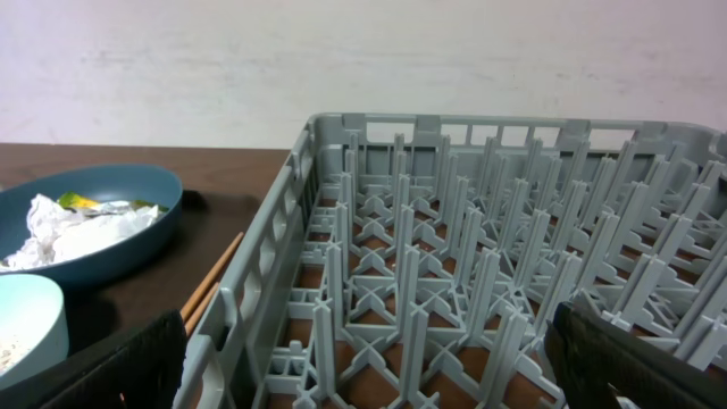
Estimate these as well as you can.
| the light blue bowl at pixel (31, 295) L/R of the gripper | left |
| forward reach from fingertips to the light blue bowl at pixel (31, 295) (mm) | 149 |
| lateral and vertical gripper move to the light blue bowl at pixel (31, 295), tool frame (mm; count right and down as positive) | -251, 109 |
